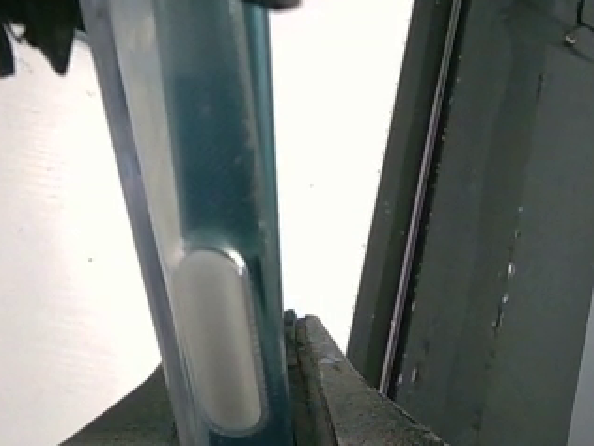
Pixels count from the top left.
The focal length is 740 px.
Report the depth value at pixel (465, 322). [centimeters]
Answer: Depth: 45.6 cm.
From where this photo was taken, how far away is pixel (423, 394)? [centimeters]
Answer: Maybe 44.4 cm.
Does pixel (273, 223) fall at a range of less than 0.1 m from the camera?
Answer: Yes.
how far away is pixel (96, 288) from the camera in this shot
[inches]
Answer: That's 15.2 in.
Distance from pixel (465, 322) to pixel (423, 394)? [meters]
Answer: Around 0.051 m.
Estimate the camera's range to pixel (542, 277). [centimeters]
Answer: It's 47.5 cm away.
